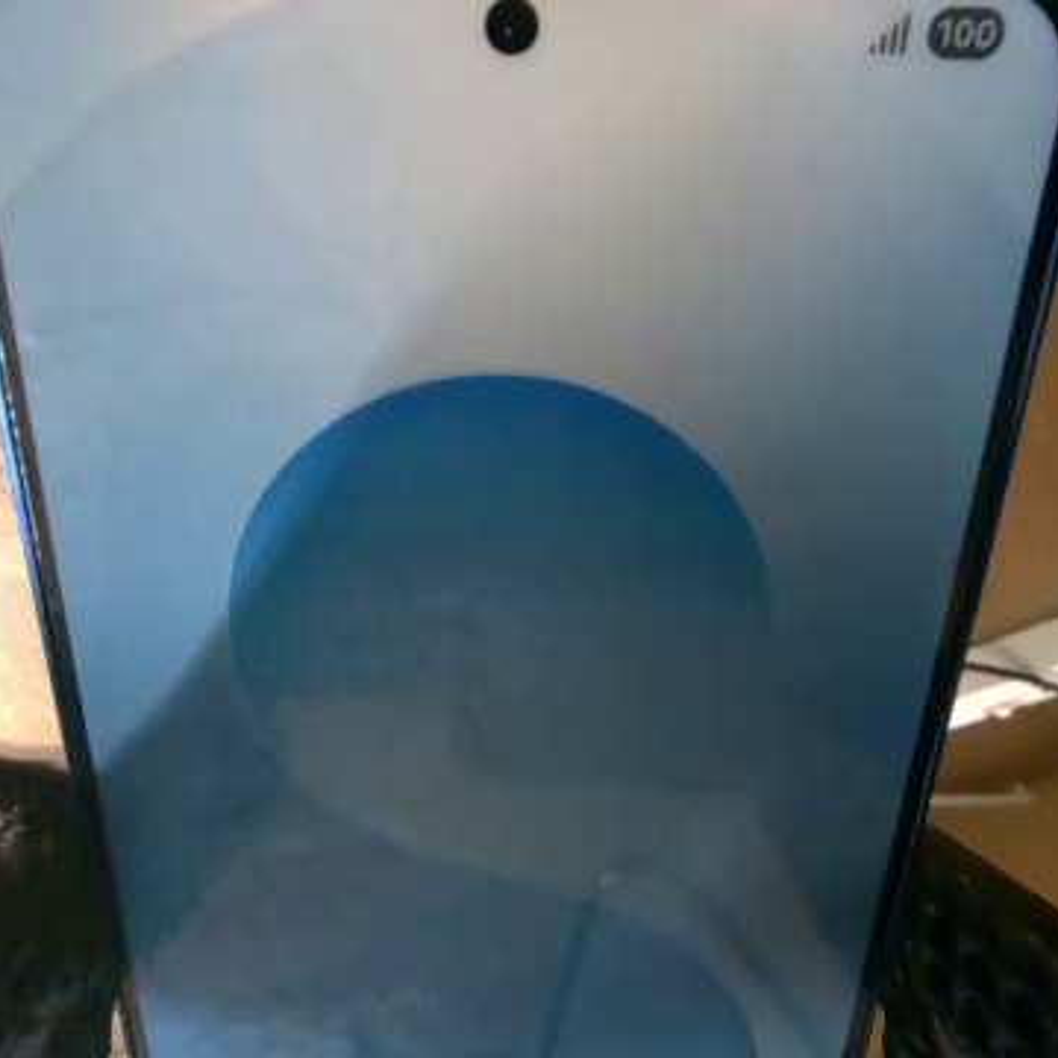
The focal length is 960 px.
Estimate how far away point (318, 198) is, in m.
0.06
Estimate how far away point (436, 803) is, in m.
0.08
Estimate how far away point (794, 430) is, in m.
0.07
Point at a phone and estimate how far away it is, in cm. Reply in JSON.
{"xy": [515, 298], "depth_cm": 6.6}
